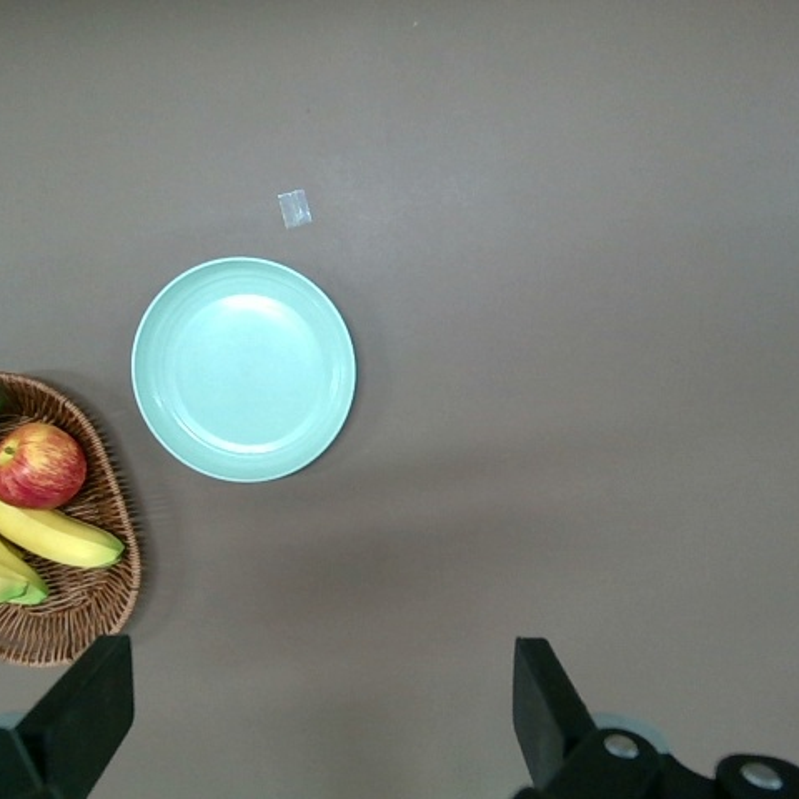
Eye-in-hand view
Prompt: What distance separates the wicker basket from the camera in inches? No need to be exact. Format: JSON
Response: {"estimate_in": 24}

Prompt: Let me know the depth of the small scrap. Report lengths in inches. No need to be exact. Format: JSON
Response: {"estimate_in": 22}

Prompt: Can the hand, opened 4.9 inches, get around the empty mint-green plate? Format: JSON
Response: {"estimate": false}

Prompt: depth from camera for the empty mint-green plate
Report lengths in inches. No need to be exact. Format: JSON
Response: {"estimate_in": 23}

